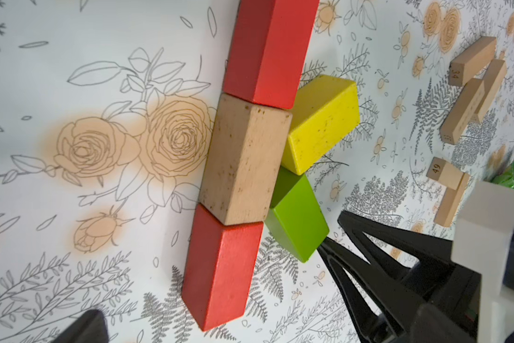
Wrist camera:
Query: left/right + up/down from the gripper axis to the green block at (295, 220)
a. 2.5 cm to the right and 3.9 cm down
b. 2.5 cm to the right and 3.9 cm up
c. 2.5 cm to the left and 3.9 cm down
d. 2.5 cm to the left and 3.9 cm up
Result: a. 2.5 cm to the right and 3.9 cm down
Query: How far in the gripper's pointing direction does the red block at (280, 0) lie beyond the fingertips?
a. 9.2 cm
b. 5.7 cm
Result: a. 9.2 cm
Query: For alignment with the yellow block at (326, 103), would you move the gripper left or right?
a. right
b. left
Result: a. right
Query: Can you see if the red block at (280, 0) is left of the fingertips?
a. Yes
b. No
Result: b. No
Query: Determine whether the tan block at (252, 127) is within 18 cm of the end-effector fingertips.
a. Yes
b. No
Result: a. Yes
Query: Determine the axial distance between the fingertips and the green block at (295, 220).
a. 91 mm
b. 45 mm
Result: a. 91 mm
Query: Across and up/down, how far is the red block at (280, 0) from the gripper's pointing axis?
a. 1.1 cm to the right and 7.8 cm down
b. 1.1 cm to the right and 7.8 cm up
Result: b. 1.1 cm to the right and 7.8 cm up
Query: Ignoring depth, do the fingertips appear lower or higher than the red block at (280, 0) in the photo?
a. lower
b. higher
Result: a. lower
